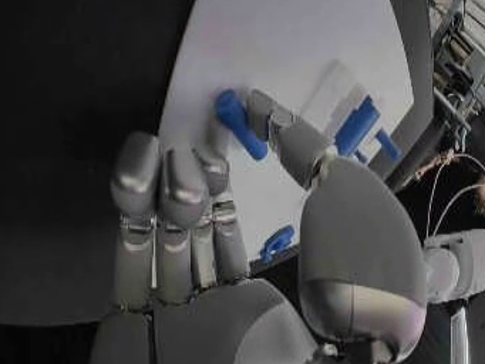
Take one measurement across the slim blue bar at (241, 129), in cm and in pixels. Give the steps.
True size ≈ 4.7 cm
Edges: (219, 94), (260, 159)
Size in the image = √((260 - 219)² + (159 - 94)²) = 77 px
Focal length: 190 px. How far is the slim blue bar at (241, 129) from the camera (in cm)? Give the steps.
Depth = focal length × true size / size in the image = 190 × 4.7 / 77 = 11.6 cm
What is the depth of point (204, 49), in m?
0.089
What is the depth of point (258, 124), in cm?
11.3
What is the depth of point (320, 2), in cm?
9.6
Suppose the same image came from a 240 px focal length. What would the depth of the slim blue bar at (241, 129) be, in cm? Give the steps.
Depth = focal length × true size / size in the image = 240 × 4.7 / 77 = 14.6 cm
